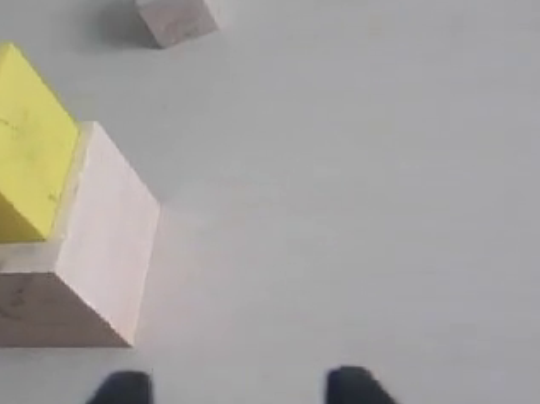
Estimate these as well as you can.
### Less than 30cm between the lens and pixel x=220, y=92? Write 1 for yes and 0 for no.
0

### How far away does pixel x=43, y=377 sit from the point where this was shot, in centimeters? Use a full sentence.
The distance between the lens and pixel x=43, y=377 is 41.5cm.

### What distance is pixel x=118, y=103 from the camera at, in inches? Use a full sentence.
The distance from the camera to pixel x=118, y=103 is 20.0in.

